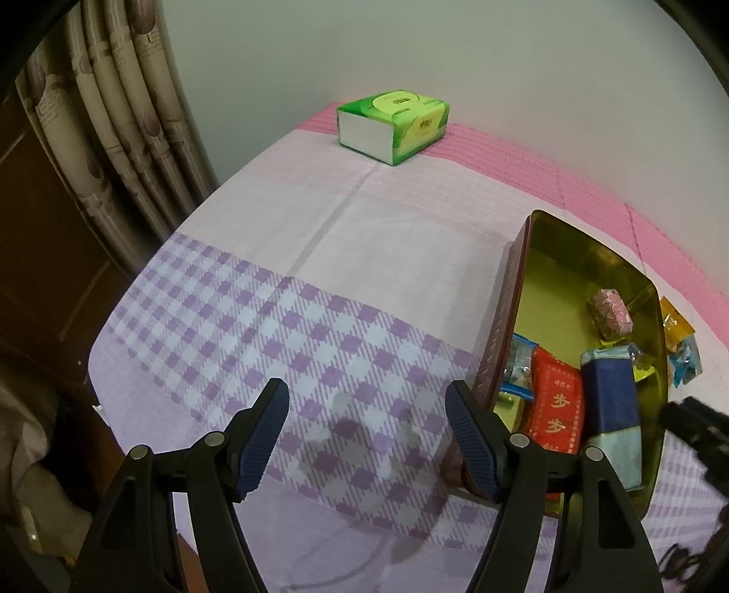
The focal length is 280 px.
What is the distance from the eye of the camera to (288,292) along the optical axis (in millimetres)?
218

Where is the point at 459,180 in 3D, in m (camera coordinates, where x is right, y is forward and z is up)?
(0.113, 0.294, 0.152)

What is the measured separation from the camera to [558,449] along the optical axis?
5.39 inches

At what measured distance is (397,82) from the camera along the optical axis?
0.360 meters

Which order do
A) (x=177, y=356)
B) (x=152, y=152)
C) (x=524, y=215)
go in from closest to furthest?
(x=177, y=356)
(x=524, y=215)
(x=152, y=152)

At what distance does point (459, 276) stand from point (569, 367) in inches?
4.71

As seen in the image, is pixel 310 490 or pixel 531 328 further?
pixel 531 328

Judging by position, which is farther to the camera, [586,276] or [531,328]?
[586,276]

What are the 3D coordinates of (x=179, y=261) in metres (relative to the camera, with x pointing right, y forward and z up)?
(-0.188, 0.239, 0.049)

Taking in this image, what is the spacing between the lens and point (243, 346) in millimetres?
196

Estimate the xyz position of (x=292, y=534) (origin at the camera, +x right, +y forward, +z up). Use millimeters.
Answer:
(-45, 132, -143)

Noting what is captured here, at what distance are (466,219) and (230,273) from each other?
0.233 metres

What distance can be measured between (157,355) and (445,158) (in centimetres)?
39.2

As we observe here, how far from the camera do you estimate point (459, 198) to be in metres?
0.277

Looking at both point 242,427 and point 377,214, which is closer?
point 242,427

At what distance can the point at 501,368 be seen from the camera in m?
0.140

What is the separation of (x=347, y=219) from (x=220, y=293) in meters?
0.135

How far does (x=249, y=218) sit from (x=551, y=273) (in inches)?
12.21

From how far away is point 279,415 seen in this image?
0.099m

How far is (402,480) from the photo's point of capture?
0.494 feet

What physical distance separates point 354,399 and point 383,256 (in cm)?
12.1

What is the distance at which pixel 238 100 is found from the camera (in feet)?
1.602

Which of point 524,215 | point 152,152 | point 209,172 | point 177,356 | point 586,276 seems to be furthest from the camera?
point 209,172
